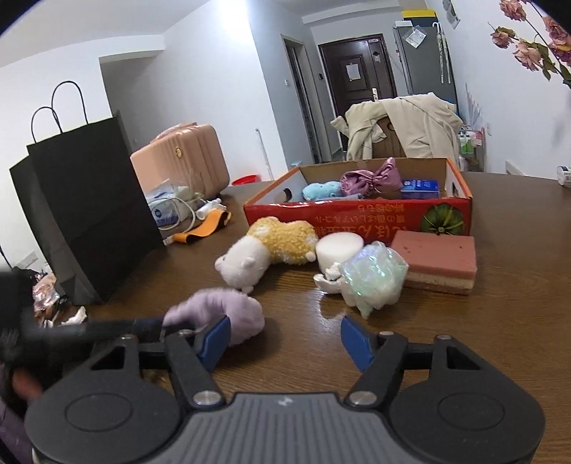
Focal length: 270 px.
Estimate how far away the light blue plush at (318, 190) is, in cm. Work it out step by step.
Physical span ~ 7.6 cm
Opposite edges: (302, 193), (340, 188)
Span in the image = sqrt((340 - 302)**2 + (193 - 188)**2) = 38 px
Distance from the camera = focal length * physical span / span in the image = 270 * 7.6 / 38 = 54.0 cm
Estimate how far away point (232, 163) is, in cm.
312.0
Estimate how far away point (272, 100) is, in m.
2.548
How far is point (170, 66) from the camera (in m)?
2.584
